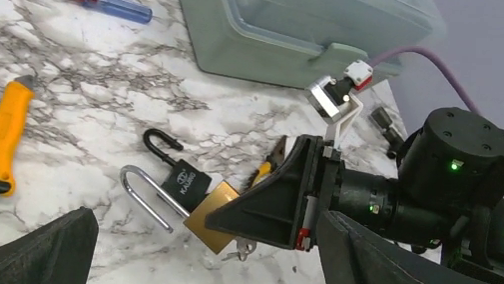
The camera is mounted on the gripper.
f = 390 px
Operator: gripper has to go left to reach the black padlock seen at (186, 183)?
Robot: yes
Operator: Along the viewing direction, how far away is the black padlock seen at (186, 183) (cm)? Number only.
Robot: 46.3
